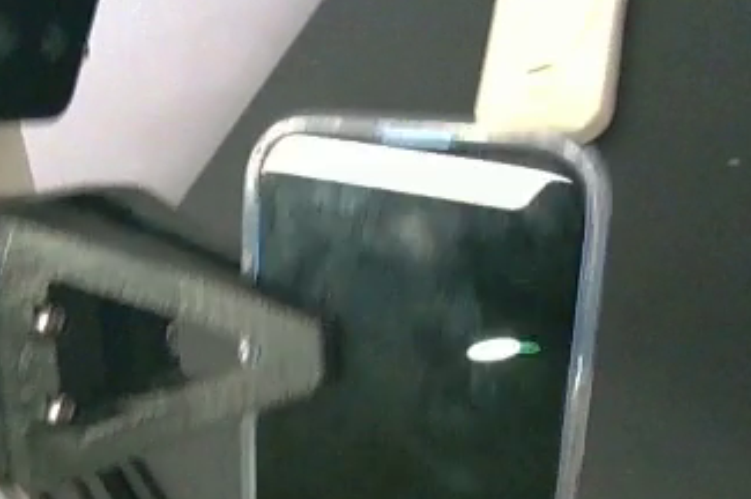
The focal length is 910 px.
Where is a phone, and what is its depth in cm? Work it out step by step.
Location: (410, 488)
Opposite edges: (245, 434), (577, 466)
Span in the image = sqrt((577 - 245)^2 + (466 - 434)^2) = 334 px
Physical span: about 7.3 cm
Distance from the camera = focal length * physical span / span in the image = 910 * 7.3 / 334 = 19.9 cm
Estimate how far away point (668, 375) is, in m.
0.36
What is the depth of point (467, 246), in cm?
17.9
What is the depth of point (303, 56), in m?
0.65
